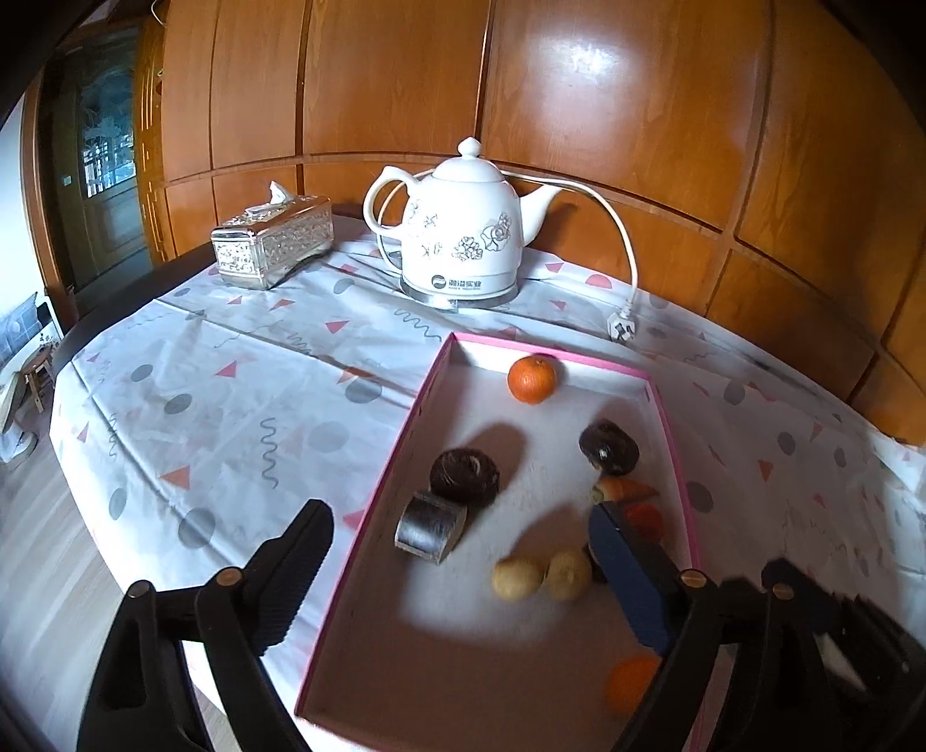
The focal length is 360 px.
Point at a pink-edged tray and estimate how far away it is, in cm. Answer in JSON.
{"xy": [419, 662], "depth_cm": 13.9}
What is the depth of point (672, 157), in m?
0.322
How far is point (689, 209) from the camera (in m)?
0.357
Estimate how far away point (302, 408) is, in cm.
26.4
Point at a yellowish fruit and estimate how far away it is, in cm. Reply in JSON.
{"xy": [567, 581], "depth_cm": 16.0}
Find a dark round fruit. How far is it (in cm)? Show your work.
Position in the image: (464, 476)
Edges: (430, 469), (499, 482)
Span in the image = √((499 − 430)² + (482 − 469)²) = 70 px
Physical span ≈ 4.1 cm
Distance from the camera = focal length × physical span / span in the image = 360 × 4.1 / 70 = 21.1 cm
